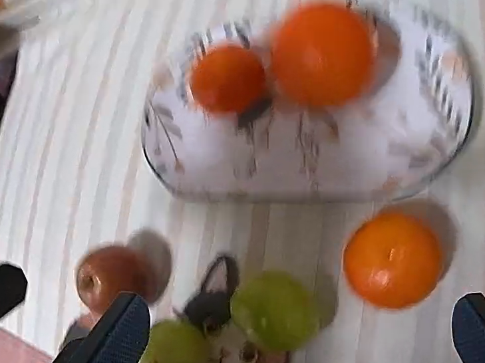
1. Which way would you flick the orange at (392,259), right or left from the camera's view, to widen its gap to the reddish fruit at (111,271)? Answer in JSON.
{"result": "right"}
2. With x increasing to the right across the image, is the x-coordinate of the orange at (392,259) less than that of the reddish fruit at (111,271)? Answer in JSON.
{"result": "no"}
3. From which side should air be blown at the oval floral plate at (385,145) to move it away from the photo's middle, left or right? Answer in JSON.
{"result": "left"}
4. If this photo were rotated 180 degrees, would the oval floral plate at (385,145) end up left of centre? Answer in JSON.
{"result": "yes"}
